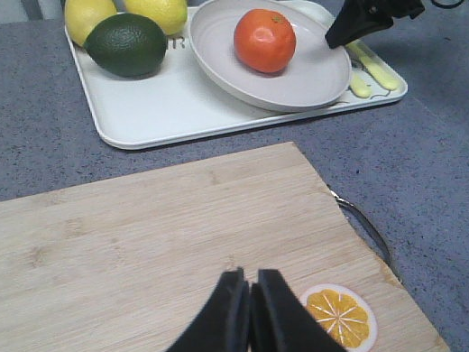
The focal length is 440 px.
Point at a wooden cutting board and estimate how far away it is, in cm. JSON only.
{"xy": [85, 277], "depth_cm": 31.7}
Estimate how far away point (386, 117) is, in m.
0.526
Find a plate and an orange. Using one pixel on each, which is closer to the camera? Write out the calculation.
Plate: at (314, 80), depth: about 55.6 cm
Orange: at (263, 38), depth: about 50.1 cm
Comparison: 50.1 < 55.6
Closer to the camera: orange
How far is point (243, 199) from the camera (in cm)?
38.7
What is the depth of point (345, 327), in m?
0.310
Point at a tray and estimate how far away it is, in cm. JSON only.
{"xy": [175, 106], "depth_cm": 48.6}
